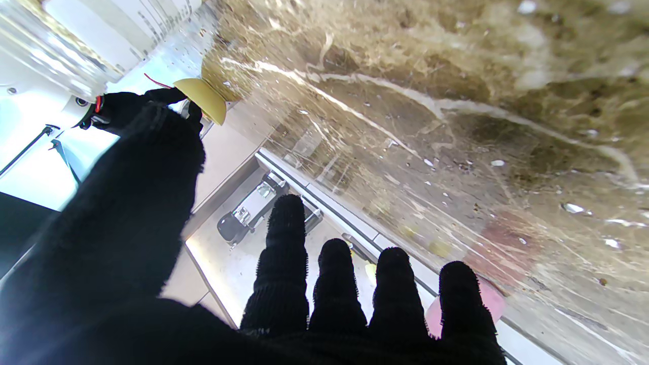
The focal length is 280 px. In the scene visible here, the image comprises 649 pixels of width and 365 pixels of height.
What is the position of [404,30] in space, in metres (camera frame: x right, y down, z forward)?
(0.025, -0.051, 0.089)

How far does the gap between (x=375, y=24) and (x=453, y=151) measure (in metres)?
0.066

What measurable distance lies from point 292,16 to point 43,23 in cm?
9.9

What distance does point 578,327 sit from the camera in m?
0.206

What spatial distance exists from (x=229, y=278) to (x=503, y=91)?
27.92 inches

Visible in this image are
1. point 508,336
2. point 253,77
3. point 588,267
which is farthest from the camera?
point 508,336

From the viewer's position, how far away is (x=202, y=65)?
0.342 meters

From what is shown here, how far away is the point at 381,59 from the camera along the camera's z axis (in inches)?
4.26

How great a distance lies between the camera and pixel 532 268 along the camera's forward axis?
0.576ft

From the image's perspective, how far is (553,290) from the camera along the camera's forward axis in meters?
0.179

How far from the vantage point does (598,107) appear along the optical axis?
0.223 feet

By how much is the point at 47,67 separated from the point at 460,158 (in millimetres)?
186

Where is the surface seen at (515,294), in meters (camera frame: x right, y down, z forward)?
(0.167, 0.096, 0.246)

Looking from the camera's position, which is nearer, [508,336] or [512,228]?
[512,228]

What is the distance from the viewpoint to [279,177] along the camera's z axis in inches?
29.87

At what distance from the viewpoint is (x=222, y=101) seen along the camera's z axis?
0.459 meters

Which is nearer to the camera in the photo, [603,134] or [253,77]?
[603,134]

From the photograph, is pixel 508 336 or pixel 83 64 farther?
pixel 508 336

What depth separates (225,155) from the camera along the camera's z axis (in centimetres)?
92.8

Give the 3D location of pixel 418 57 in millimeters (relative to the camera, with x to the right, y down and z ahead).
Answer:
(31, -44, 95)

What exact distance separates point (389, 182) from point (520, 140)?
13.4cm

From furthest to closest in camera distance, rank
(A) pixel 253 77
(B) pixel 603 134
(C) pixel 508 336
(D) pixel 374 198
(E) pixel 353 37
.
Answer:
(C) pixel 508 336, (D) pixel 374 198, (A) pixel 253 77, (E) pixel 353 37, (B) pixel 603 134

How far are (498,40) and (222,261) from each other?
0.750m
